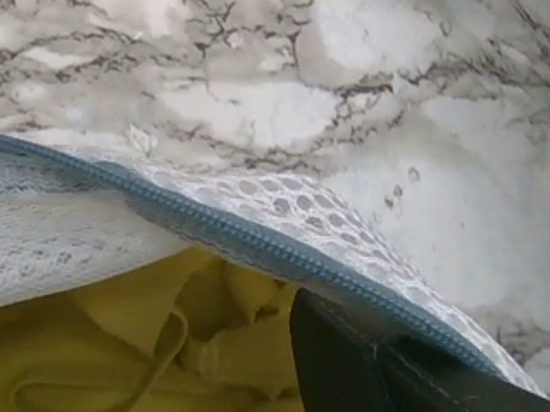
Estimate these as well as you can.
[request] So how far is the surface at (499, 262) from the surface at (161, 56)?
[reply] About 0.171 m.
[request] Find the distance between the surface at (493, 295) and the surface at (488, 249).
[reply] Around 0.019 m.
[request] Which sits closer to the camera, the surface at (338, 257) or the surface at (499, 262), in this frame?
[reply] The nearer one is the surface at (338, 257).
